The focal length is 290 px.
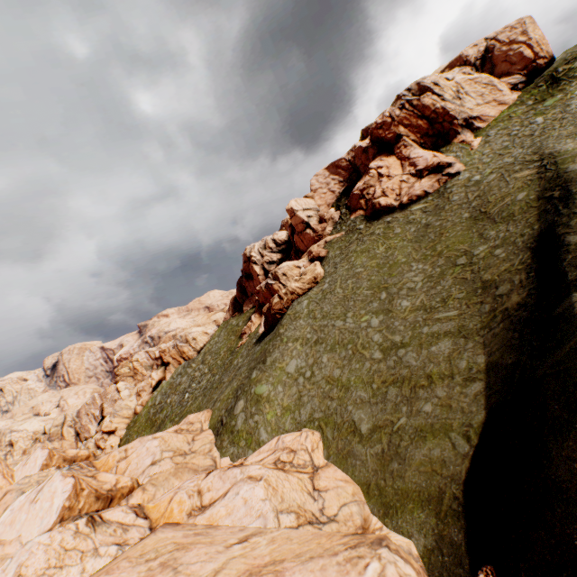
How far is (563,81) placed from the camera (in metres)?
33.7

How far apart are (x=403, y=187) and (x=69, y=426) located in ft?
252

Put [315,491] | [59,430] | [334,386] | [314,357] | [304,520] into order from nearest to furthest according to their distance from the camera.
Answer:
1. [304,520]
2. [315,491]
3. [334,386]
4. [314,357]
5. [59,430]

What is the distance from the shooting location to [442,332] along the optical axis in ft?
64.6

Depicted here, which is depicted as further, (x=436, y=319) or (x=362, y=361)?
(x=362, y=361)

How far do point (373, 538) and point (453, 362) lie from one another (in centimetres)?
1107

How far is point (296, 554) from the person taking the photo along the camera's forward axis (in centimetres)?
941

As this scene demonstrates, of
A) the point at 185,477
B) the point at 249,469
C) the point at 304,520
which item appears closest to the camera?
the point at 304,520

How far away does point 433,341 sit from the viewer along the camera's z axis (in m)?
19.7

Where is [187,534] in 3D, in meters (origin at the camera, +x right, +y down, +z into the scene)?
(-4.09, 10.00, 11.74)

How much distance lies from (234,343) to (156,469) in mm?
28549

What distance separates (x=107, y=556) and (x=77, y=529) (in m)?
2.11

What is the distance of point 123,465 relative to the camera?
2545 centimetres

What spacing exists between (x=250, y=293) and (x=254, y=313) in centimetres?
1150

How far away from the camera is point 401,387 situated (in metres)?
18.8

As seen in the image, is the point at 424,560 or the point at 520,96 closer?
the point at 424,560

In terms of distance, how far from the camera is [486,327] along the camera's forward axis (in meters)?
17.1

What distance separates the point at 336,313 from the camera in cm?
2988

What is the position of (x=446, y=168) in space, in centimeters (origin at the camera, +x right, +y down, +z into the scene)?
(1938, -1474, 3534)

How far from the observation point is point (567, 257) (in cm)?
1364

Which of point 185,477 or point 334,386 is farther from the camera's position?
point 334,386

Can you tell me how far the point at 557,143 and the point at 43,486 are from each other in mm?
45767

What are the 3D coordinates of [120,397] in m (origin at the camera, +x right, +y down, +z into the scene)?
(-37.92, 24.50, 65.06)
